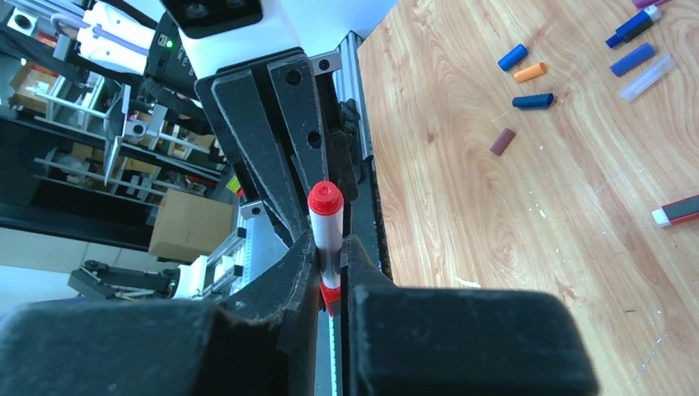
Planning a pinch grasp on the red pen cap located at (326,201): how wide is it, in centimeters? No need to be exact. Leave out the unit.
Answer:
1
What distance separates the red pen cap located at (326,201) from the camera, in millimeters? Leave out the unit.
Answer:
104
